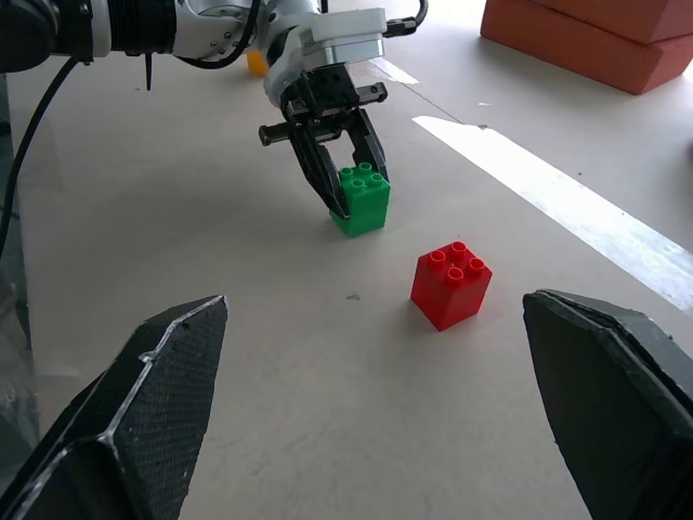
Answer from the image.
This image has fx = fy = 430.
Q: I need the width of the red cube seen at [450, 281].
a) 28 millimeters
b) 45 millimeters
A: b
Q: Can you estimate how far the studded green cube seen at [366, 189] is from the red cube seen at [450, 281]?
a) 12 millimeters
b) 47 millimeters
c) 24 millimeters
d) 94 millimeters
A: d
Q: Now determine: the studded green cube seen at [366, 189] or the red cube seen at [450, 281], which is farther from the camera?
a) the red cube
b) the studded green cube
A: b
